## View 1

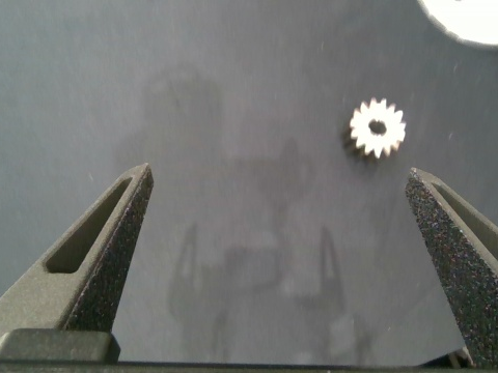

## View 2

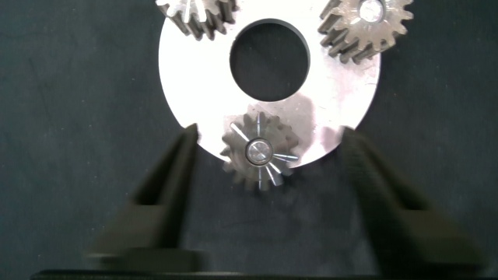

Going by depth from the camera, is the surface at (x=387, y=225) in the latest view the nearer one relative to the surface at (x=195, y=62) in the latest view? yes
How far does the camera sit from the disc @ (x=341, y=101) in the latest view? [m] 0.16 m
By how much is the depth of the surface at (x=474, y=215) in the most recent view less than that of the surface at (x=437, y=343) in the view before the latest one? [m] 0.08 m
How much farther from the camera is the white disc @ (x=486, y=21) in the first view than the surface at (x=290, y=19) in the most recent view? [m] 0.14 m
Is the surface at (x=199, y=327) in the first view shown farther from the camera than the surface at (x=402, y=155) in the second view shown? yes
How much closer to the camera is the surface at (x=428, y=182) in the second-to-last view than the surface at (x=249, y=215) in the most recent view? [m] 0.06 m
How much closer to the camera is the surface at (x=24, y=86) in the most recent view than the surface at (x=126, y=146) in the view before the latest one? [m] 0.11 m
